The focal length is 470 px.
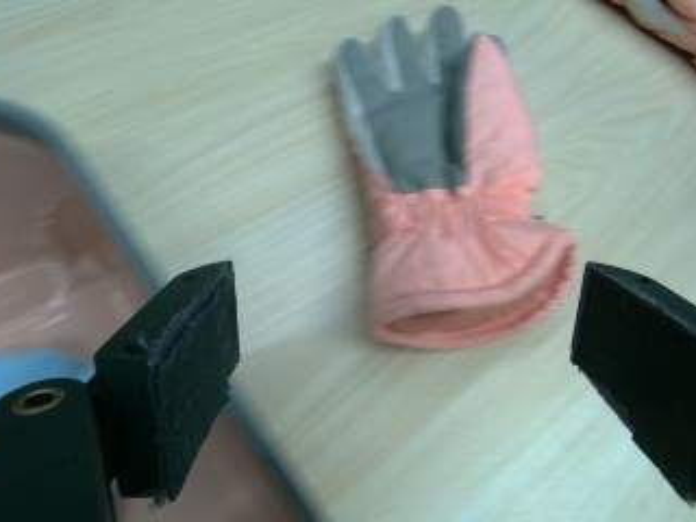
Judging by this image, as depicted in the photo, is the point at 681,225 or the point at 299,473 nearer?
the point at 299,473

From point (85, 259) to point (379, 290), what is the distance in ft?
0.431

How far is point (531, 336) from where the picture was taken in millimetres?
238

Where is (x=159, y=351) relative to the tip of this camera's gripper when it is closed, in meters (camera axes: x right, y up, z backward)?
(-0.040, -0.005, 0.046)

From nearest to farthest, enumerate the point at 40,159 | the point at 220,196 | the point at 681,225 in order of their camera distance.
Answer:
the point at 40,159 → the point at 220,196 → the point at 681,225

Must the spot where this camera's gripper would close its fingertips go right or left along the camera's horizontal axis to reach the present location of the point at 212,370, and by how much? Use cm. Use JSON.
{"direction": "left", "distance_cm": 3.8}

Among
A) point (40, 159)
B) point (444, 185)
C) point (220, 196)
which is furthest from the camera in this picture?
point (220, 196)

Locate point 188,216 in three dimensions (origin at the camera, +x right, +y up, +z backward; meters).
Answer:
(-0.080, 0.022, -0.240)

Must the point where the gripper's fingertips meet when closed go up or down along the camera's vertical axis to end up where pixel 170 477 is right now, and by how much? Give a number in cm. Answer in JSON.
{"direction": "down", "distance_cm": 2.4}

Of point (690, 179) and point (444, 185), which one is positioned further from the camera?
point (690, 179)

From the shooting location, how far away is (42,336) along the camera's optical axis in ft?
0.666

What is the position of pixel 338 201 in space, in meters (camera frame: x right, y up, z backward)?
(-0.005, 0.032, -0.257)

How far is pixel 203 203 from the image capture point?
24.5 centimetres

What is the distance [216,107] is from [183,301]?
0.221 meters

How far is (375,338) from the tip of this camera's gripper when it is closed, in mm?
116

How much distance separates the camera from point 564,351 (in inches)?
9.36

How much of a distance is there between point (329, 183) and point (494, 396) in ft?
0.458

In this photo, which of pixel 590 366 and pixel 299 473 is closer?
pixel 590 366

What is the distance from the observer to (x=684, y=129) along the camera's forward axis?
1.084ft

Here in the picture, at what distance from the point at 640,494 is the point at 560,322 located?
0.282 feet

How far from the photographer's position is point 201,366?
79 mm

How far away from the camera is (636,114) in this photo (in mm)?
329

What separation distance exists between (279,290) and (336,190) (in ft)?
0.218

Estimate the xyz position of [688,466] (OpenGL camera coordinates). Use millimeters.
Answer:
(51, -31, -68)

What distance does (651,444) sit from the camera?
0.075m

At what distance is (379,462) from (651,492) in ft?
0.429

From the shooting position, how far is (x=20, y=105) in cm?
25.4
